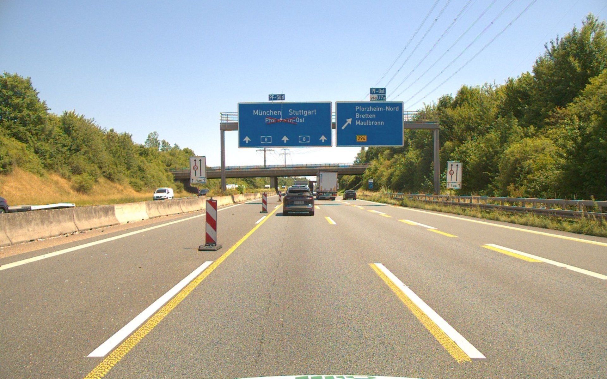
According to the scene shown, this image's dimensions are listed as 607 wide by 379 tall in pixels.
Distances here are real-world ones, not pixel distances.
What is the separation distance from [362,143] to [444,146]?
13292 millimetres

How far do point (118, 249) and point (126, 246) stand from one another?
25.4 inches

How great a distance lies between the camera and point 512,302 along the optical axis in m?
7.11

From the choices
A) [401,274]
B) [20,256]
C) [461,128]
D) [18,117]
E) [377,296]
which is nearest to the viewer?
[377,296]

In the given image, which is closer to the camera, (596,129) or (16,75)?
(596,129)

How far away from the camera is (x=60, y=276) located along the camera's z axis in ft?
28.2

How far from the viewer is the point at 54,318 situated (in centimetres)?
601

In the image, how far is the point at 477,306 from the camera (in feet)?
22.4

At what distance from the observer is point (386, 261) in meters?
11.0

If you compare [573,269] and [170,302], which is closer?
[170,302]

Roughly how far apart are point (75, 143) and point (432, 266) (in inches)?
3149

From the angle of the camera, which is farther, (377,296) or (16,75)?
(16,75)

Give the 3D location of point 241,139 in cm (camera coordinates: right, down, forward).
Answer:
(-658, -438, 5031)

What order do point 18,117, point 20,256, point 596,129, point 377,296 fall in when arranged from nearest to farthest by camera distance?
point 377,296, point 20,256, point 596,129, point 18,117

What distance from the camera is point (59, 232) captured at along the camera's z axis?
15.9 meters

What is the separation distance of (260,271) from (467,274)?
12.5 ft

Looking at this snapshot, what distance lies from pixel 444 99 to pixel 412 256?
58445mm

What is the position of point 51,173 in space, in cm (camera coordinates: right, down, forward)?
(-3596, -166, 7131)

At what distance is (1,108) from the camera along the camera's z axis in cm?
6745

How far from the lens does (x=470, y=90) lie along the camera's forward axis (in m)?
65.7

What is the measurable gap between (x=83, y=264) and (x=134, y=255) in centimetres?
149

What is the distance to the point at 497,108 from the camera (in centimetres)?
5338

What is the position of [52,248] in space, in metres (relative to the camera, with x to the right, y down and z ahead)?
(-6.43, 1.48, 12.81)
